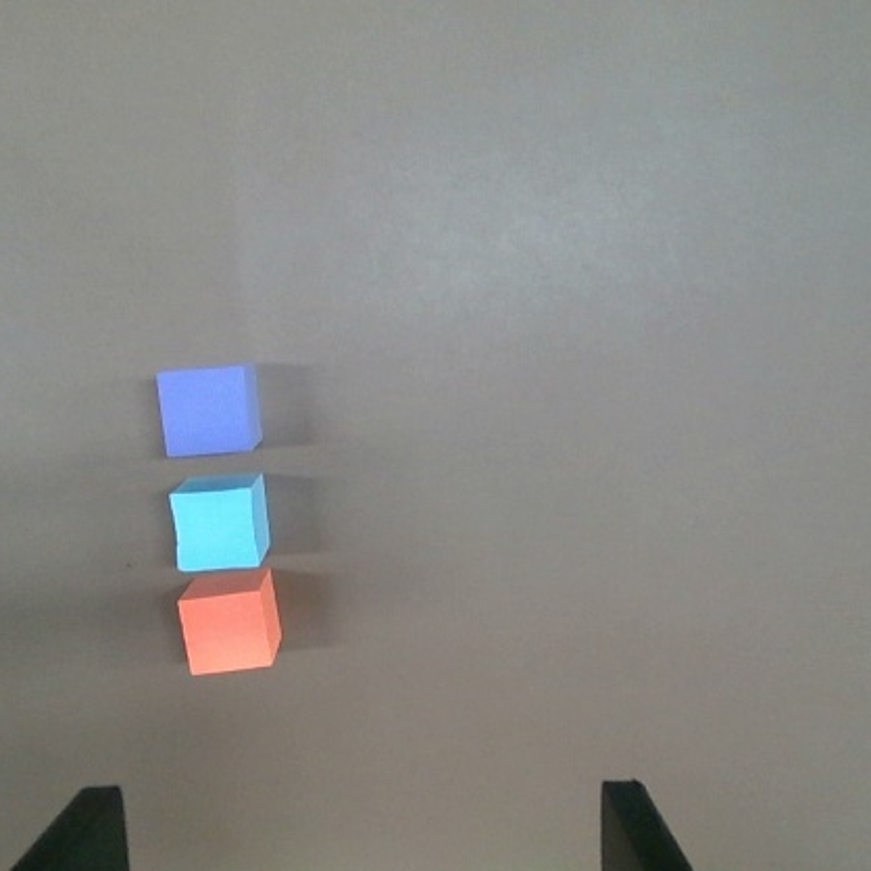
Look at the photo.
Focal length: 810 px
> How far away from the fingertips is the blue block near (211, 405)?
(a) 45 cm (b) 239 cm (c) 78 cm (d) 137 cm
a
